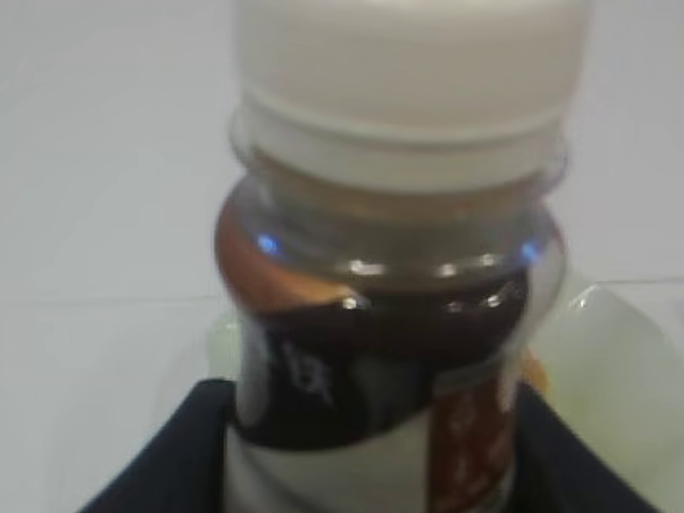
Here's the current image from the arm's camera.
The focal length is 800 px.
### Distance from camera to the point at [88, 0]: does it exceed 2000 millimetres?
Nope

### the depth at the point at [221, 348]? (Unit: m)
0.356 metres

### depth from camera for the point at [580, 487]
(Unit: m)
0.088 metres

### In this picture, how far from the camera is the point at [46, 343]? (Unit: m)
0.428 metres

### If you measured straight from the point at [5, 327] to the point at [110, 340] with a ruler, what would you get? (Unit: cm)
5.7 centimetres

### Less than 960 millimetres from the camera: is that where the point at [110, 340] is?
Yep

